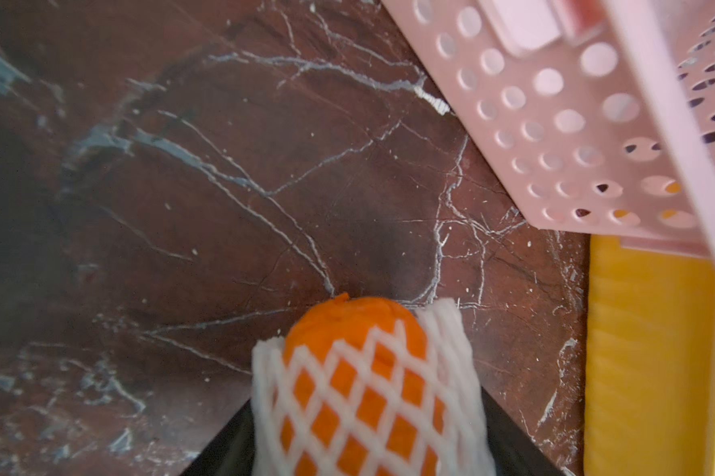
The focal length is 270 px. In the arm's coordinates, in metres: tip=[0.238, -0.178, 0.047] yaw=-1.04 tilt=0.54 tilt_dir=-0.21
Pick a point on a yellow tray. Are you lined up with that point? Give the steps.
Yellow tray: at (661, 319)
Spot straight below the gripper: (341, 348)
Gap right in the picture ≈ 0.152 m
Gap up in the picture ≈ 0.010 m
Picture right, in the arm's axes = (cos(yaw), sin(yaw)) = (cos(-1.04), sin(-1.04)) = (0.506, -0.862)
Picture up, in the arm's axes = (-sin(yaw), cos(yaw)) = (0.862, 0.506)
Move = gap right × picture right + gap up × picture up = 0.152 × (0.506, -0.862) + 0.010 × (0.862, 0.506) = (0.086, -0.126) m
Goal = tip + move = (0.238, -0.178) + (0.086, -0.126) = (0.324, -0.304) m
Distance to move = √(0.086² + (-0.126)²) = 0.153 m
Lined up (within 0.02 m)? 0.153 ≥ 0.02, so no
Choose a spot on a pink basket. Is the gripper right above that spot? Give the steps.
Pink basket: at (612, 146)
Spot straight below the gripper: (341, 348)
Gap right in the picture ≈ 0.072 m
Gap up in the picture ≈ 0.079 m
Picture right, in the arm's axes = (cos(yaw), sin(yaw)) = (cos(-1.04), sin(-1.04)) = (0.506, -0.862)
Picture up, in the arm's axes = (-sin(yaw), cos(yaw)) = (0.862, 0.506)
Move = gap right × picture right + gap up × picture up = 0.072 × (0.506, -0.862) + 0.079 × (0.862, 0.506) = (0.105, -0.022) m
Goal = tip + move = (0.238, -0.178) + (0.105, -0.022) = (0.343, -0.200) m
Distance to move = √(0.105² + (-0.022)²) = 0.107 m
Lined up (within 0.02 m)? 0.107 ≥ 0.02, so no
